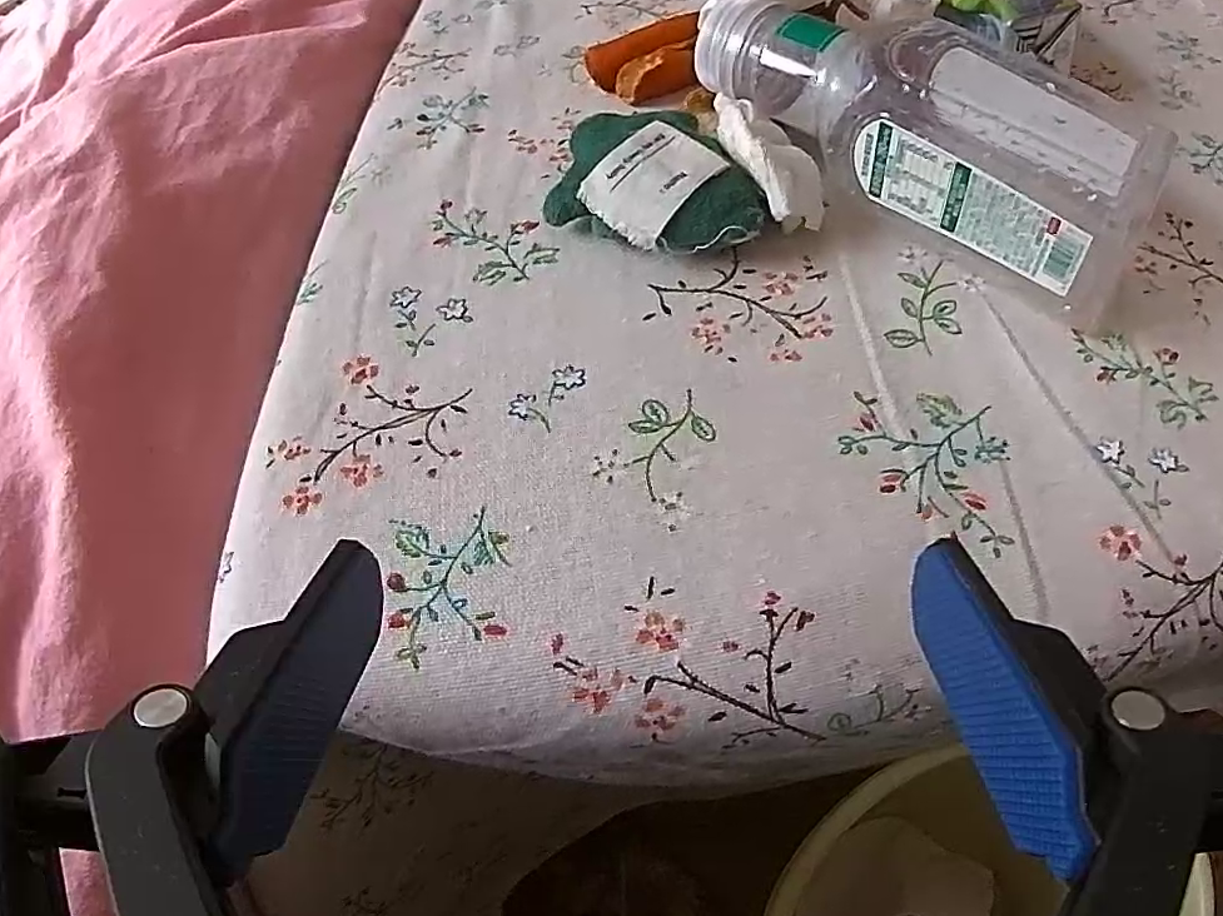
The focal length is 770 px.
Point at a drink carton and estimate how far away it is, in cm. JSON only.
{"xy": [1005, 1], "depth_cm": 25.2}
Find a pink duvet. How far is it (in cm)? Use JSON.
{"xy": [23, 283], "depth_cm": 20.8}
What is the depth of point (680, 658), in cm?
15.9
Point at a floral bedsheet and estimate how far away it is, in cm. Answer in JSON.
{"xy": [711, 433], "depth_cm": 19.7}
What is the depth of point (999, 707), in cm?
8.1
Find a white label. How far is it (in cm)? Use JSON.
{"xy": [655, 183], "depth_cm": 22.7}
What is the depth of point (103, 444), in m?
0.191
